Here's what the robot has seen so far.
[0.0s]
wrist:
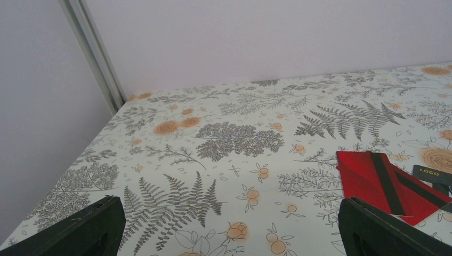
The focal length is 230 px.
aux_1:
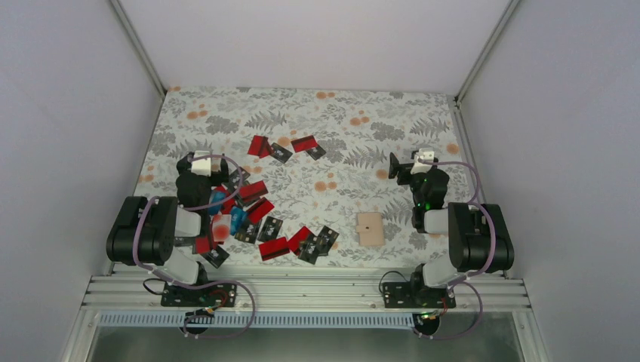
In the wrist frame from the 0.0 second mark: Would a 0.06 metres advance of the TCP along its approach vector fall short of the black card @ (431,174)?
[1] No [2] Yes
2
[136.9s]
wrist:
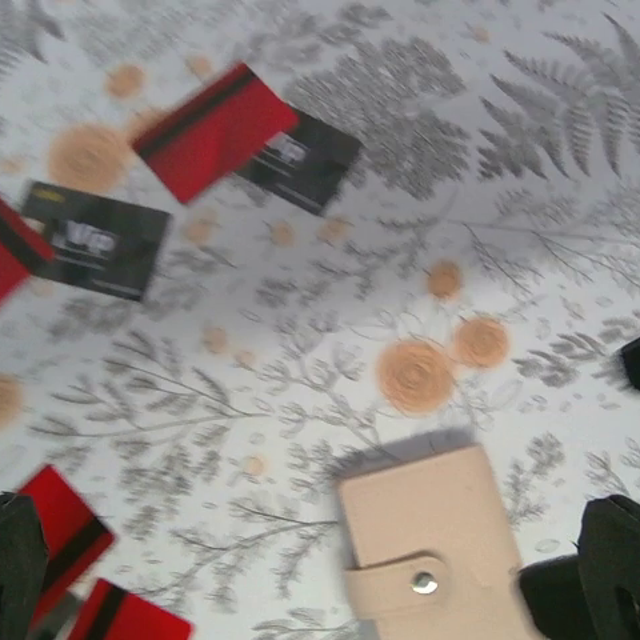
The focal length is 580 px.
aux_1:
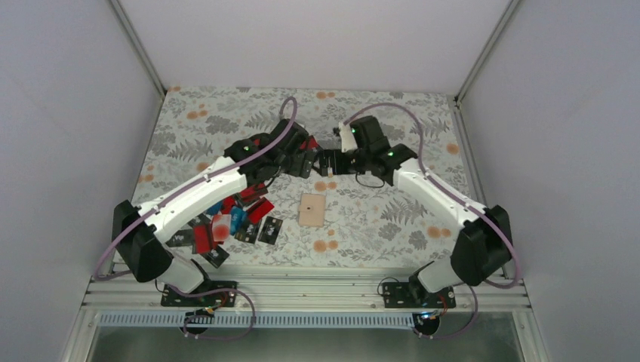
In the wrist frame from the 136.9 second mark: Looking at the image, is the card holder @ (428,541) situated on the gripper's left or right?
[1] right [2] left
1
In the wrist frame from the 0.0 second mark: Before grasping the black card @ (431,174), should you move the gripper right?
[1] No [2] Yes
2
